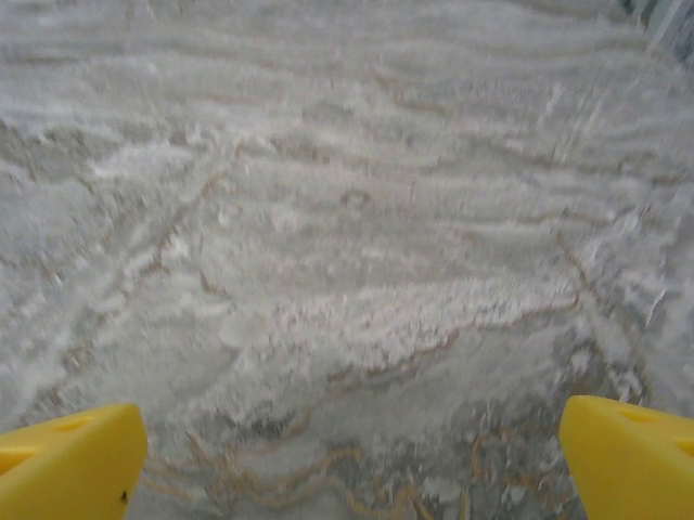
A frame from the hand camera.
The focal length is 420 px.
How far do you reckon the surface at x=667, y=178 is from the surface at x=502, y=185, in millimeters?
89mm

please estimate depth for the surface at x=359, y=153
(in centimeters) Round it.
23cm

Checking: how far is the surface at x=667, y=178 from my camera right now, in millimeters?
220mm

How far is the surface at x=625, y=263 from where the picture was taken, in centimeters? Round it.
19cm

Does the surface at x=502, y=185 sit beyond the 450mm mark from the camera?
no

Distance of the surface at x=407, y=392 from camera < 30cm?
yes

